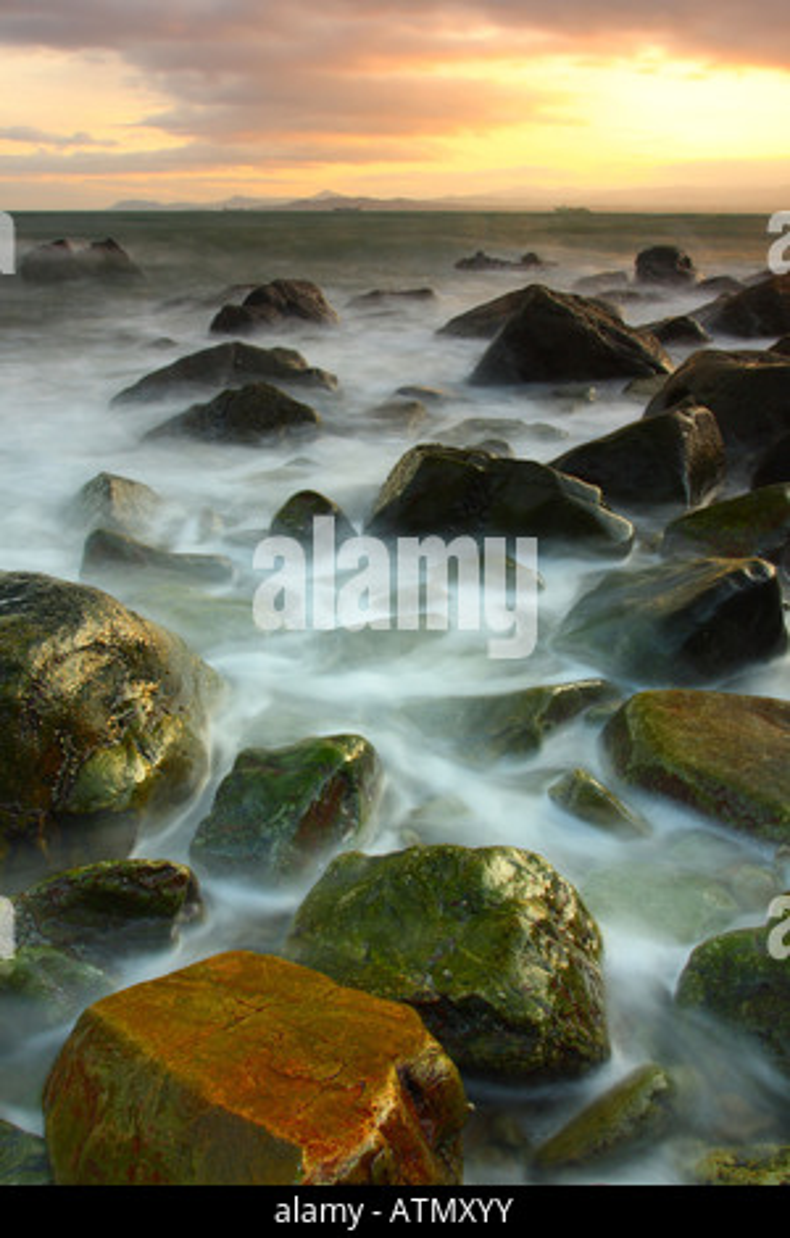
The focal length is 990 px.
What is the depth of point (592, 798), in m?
3.428
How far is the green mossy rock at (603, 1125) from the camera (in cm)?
226.2
